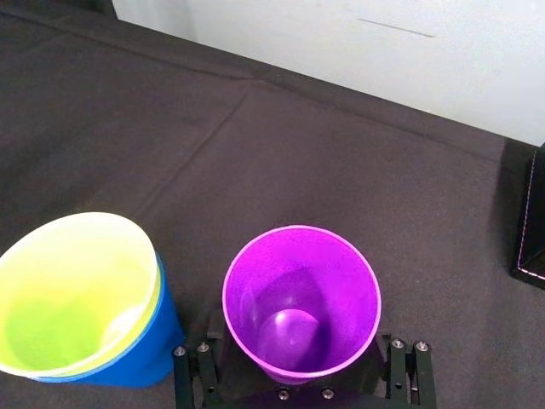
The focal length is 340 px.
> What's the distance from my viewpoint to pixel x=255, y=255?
16.0cm.
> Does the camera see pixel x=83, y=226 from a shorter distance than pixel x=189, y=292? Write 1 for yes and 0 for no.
1
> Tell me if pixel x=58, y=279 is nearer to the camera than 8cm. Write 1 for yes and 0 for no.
0
